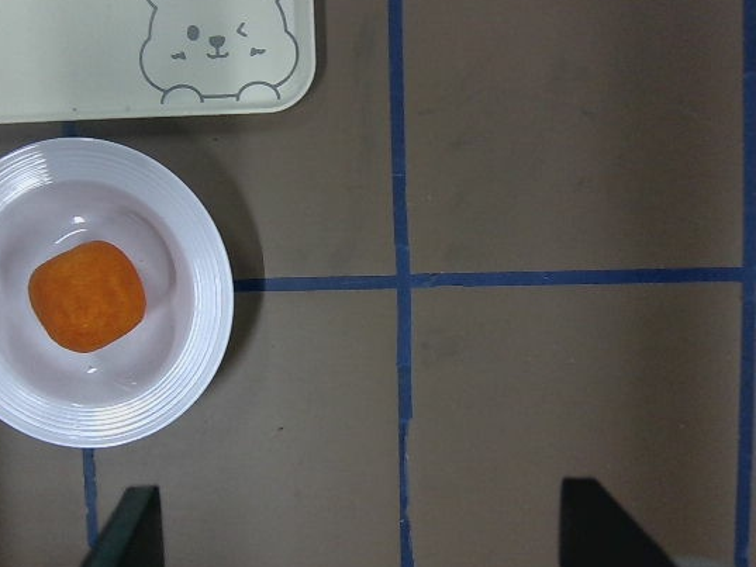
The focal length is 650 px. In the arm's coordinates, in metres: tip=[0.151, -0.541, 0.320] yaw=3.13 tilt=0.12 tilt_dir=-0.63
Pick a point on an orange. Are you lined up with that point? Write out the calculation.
Orange: at (87, 298)
Spot straight below the gripper: (371, 329)
Offset right in the picture ~ -0.181 m
Offset up in the picture ~ 0.031 m
Picture right, in the arm's axes = (cos(yaw), sin(yaw)) = (cos(3.13), sin(3.13)) = (-1.000, 0.012)
Picture up, in the arm's axes = (-sin(yaw), cos(yaw)) = (-0.012, -1.000)
Move = offset right * picture right + offset up * picture up = -0.181 * (-1.000, 0.012) + 0.031 * (-0.012, -1.000) = (0.181, -0.033) m
Goal = tip + move = (0.151, -0.541) + (0.181, -0.033) = (0.332, -0.574) m
Distance to move = sqrt(0.181**2 + (-0.033)**2) = 0.184 m
Lined up (within 0.02 m)? 0.184 >= 0.02, so no
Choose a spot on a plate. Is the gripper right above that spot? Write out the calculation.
Plate: at (62, 193)
Spot straight below the gripper: (371, 329)
Offset right in the picture ~ -0.218 m
Offset up in the picture ~ 0.103 m
Picture right, in the arm's axes = (cos(yaw), sin(yaw)) = (cos(3.13), sin(3.13)) = (-1.000, 0.012)
Picture up, in the arm's axes = (-sin(yaw), cos(yaw)) = (-0.012, -1.000)
Move = offset right * picture right + offset up * picture up = -0.218 * (-1.000, 0.012) + 0.103 * (-0.012, -1.000) = (0.217, -0.106) m
Goal = tip + move = (0.151, -0.541) + (0.217, -0.106) = (0.368, -0.647) m
Distance to move = sqrt(0.217**2 + (-0.106)**2) = 0.242 m
Lined up (within 0.02 m)? 0.242 >= 0.02, so no
